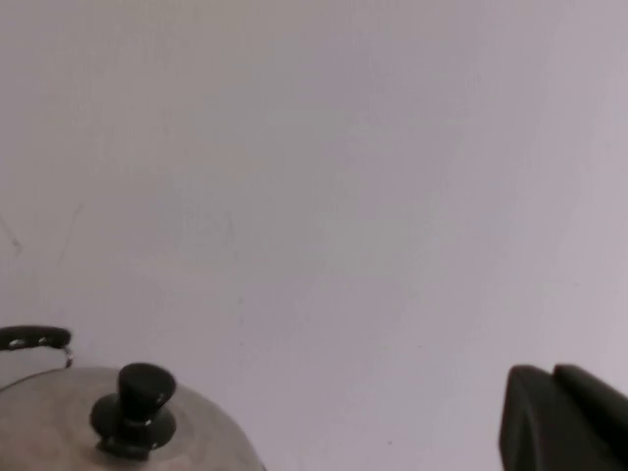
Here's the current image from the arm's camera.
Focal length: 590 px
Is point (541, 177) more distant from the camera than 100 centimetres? no
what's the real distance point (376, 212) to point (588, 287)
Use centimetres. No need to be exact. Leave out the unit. 22
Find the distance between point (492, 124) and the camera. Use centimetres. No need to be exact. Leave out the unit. 49
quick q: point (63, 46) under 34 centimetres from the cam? no
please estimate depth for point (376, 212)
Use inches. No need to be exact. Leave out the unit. 21
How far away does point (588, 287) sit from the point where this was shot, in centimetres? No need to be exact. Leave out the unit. 57
